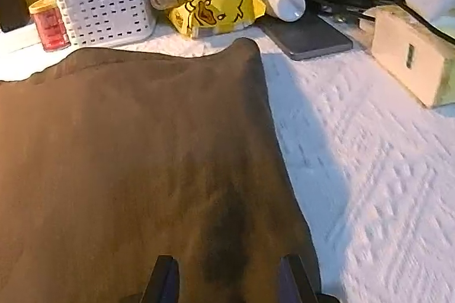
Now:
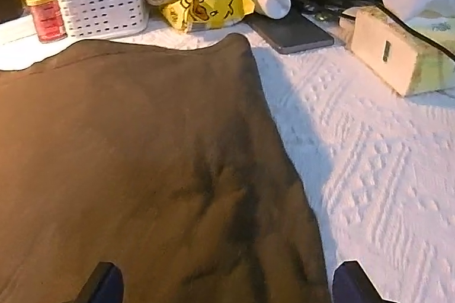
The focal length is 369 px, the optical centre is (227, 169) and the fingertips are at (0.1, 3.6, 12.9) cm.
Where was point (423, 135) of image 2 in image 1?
[451, 153]
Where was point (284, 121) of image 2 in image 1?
[291, 136]
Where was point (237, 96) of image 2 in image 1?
[238, 107]
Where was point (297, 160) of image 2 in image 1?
[301, 183]
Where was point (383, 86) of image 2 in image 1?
[407, 96]
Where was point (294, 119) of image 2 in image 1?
[303, 135]
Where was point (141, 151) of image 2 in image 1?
[132, 169]
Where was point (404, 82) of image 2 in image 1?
[431, 91]
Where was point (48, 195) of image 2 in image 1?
[34, 216]
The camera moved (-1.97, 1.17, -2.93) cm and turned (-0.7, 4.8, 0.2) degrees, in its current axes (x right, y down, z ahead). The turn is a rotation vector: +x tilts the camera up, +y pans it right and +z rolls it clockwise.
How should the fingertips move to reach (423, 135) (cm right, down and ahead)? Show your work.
Match in image 1: (451, 153)
Lens distortion: too large to triangulate
Estimated depth ~ 24.8 cm
Right of the camera ~ 14.8 cm
Down from the camera ~ -2.6 cm
From the fingertips = (right, down, depth) - fingertips = (14.8, -2.6, 24.8) - (0.1, 3.6, 12.9) = (14.7, -6.2, 11.9) cm
Would the fingertips close on that exact spot? no
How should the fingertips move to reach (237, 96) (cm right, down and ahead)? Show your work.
Match in image 1: (238, 107)
Lens distortion: small
Corrected for the turn = (238, 107) rotated by (0.7, -4.8, -0.2) degrees = (207, 102)
Parallax in x = 207 - 237 = -30 px
Pixels from centre = 207 - 227 = -20 px
Depth = (focal length * move right - pixels from centre * move ahead) / parallax = (369 * (-1.97) - (-20) * (-2.93)) / (-30) = (-726.93 - 58.6) / (-30) = -785.53 / (-30) = 26.2 cm
Right of the camera = (x - centre x) * depth / focal length = (237 - 227) * 26.2 / 369 = 0.7 cm
Down from the camera = (y - centre y) * depth / focal length = (96 - 169) * 26.2 / 369 = -5.2 cm
From the fingertips = (right, down, depth) - fingertips = (0.7, -5.2, 26.2) - (0.1, 3.6, 12.9) = (0.6, -8.8, 13.3) cm
Would the fingertips close on that exact spot? no
